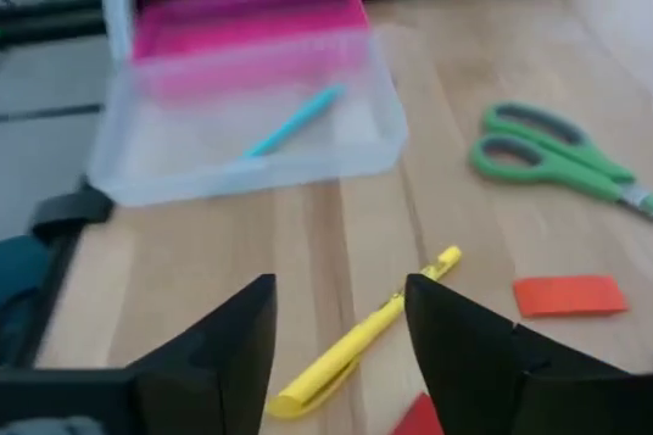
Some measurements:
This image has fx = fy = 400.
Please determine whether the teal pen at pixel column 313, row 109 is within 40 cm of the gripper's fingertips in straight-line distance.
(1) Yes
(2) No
1
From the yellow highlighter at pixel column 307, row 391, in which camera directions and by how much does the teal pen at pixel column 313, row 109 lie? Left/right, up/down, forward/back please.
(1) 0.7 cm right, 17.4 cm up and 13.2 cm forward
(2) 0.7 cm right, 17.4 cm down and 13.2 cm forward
1
